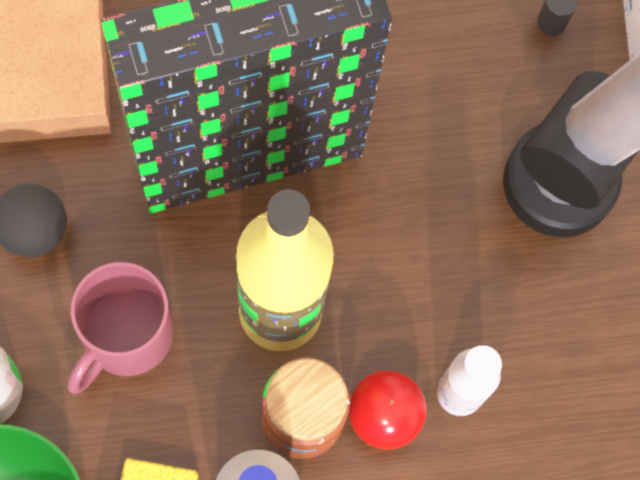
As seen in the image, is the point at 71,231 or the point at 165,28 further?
the point at 71,231

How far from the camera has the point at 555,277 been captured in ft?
4.183

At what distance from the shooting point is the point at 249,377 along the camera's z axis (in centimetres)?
123.5

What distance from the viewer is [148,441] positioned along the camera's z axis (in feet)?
3.983

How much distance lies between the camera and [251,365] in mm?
1238

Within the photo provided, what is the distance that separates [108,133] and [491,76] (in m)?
0.373

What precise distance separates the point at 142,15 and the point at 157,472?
1.313ft

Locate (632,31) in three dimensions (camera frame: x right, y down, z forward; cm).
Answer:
(30.3, -20.2, 133.0)

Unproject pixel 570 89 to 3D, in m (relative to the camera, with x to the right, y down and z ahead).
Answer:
(0.217, -0.130, 1.184)

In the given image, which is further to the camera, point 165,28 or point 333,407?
point 333,407

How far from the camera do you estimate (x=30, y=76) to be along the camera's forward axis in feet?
4.110

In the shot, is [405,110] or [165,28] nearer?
[165,28]

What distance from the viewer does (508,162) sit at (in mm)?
1277

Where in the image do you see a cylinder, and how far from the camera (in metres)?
(555, 16), 1.306 metres

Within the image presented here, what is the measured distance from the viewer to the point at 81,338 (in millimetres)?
1150

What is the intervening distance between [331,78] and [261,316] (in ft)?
0.670

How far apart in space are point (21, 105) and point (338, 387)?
39.4cm

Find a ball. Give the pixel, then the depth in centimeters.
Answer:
(31, 220), 120.0 centimeters

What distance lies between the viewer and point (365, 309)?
1.258m
